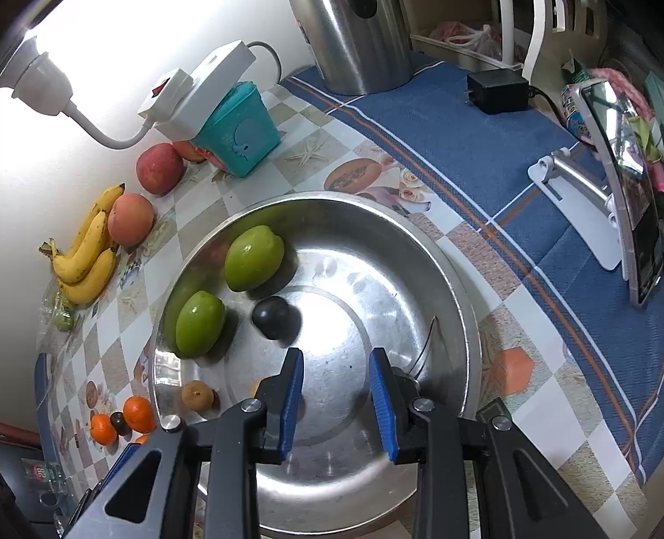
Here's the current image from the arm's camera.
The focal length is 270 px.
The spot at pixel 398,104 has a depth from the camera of 250 mm.
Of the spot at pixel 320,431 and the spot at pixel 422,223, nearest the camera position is the spot at pixel 320,431.
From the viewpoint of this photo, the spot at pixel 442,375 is 129 mm away.
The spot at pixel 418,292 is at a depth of 153 mm.
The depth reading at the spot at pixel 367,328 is 165 mm.
